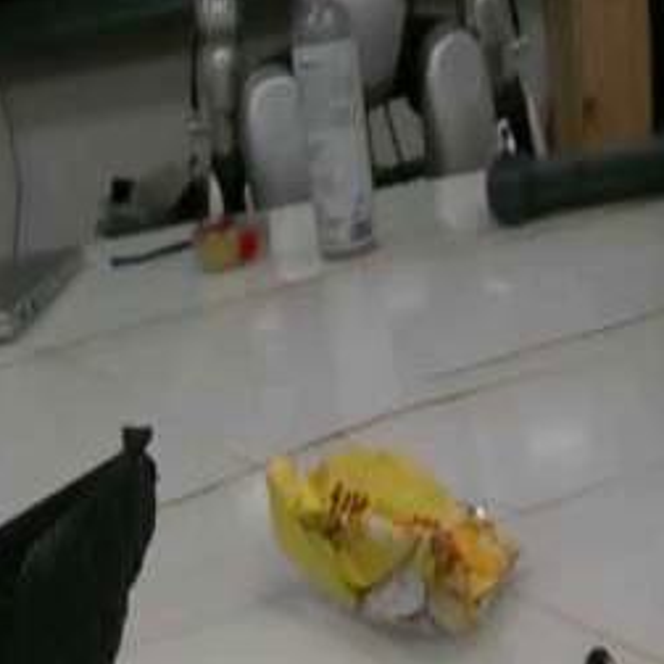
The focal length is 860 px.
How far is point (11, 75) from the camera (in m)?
2.349
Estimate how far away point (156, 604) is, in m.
0.376
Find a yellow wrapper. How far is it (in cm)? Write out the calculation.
Location: (367, 523)
Endpoints: (272, 462), (485, 603)
Size in pixels = sqrt((485 - 272)^2 + (603 - 462)^2) = 255 px
Actual size ≈ 10.1 cm
Distance = focal length * actual size / size in pixels = 860 * 10.1 / 255 = 34.1 cm
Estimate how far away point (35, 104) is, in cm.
237.2
